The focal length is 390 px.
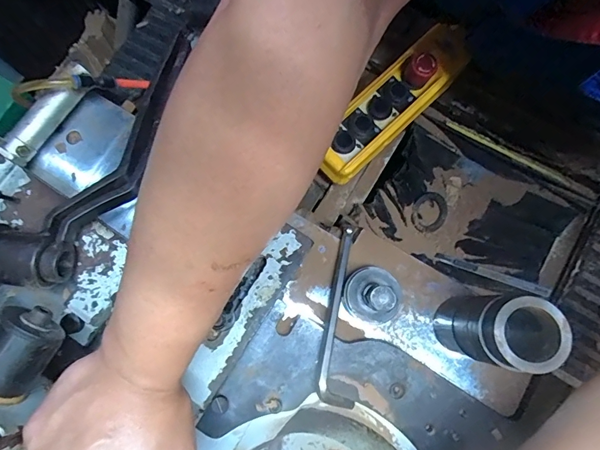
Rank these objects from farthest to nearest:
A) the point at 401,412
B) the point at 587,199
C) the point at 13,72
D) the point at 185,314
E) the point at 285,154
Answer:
the point at 13,72
the point at 587,199
the point at 401,412
the point at 185,314
the point at 285,154

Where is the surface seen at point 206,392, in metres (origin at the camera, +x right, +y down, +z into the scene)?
(-0.087, 0.155, 0.351)

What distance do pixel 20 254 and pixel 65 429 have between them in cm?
17.5

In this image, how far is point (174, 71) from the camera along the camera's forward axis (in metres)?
0.439

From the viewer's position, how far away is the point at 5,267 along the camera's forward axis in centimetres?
33.6

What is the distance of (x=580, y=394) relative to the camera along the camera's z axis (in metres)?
0.284

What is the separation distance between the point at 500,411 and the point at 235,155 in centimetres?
37.9

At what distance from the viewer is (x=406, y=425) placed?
0.376 m

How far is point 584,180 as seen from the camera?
1.647ft

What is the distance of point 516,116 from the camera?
498 millimetres

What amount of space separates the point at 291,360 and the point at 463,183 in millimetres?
355

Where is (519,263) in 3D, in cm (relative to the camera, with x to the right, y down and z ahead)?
(27.2, 4.7, 49.7)

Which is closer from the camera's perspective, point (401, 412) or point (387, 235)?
point (401, 412)

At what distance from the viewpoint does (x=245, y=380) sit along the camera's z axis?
378 mm

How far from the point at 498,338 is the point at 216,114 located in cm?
26.0

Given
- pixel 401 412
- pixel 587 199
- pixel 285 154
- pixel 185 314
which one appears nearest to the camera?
pixel 285 154

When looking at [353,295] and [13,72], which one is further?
[13,72]

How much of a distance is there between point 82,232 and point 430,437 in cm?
39.9

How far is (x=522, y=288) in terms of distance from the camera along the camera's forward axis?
0.482 meters

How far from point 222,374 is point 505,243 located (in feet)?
1.287

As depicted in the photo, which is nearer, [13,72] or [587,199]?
[587,199]

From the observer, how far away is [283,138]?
16.3 centimetres

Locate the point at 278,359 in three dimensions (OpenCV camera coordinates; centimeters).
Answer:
(-2.2, 13.4, 38.4)
